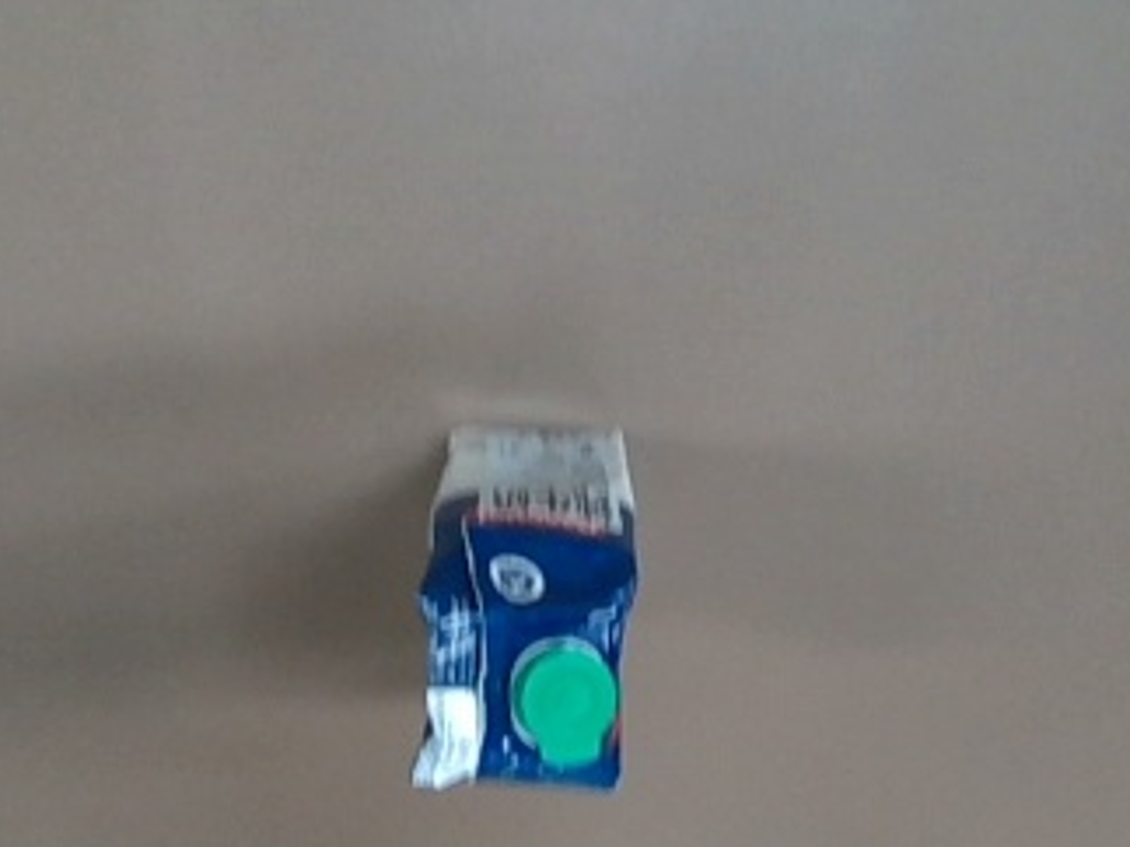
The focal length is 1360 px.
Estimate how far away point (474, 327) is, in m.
0.578
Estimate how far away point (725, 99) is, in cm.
55.0
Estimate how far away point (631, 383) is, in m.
0.585
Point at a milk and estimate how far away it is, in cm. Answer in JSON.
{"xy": [526, 645], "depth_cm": 41.2}
